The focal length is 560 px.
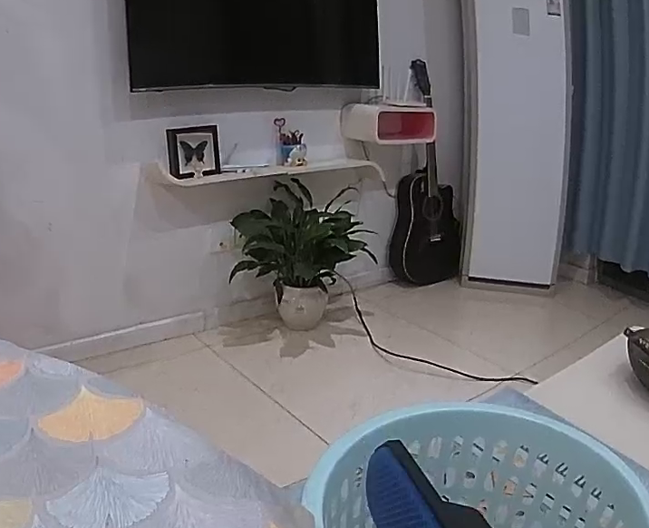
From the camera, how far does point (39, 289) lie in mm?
1640

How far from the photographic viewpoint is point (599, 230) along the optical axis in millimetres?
2590

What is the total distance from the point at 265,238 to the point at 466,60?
1.39 metres

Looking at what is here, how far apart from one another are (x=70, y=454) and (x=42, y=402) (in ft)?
0.17

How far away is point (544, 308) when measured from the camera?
2.42m

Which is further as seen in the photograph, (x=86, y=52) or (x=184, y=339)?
(x=184, y=339)

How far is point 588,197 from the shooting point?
2569mm

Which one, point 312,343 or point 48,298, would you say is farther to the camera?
point 312,343

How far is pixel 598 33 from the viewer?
2338mm

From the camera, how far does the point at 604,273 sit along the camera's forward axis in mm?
2690

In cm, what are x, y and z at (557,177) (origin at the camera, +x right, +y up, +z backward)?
(109.7, 40.1, -240.6)

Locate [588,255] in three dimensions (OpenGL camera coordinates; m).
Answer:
(1.390, 0.067, -2.674)

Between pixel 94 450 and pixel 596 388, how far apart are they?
0.99m

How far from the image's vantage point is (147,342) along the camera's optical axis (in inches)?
75.45

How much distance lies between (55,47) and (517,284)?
2.21 metres

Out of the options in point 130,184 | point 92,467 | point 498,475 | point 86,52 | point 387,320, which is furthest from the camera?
point 387,320

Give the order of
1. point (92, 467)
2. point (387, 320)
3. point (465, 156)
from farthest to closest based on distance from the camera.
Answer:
1. point (465, 156)
2. point (387, 320)
3. point (92, 467)

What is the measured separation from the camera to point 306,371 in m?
1.81

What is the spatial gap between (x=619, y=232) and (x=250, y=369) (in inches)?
76.38

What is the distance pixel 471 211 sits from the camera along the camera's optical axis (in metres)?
2.56

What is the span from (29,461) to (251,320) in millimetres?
1937

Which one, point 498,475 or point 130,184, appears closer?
point 498,475

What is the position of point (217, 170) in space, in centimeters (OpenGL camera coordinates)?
(-36.4, 33.1, -191.7)
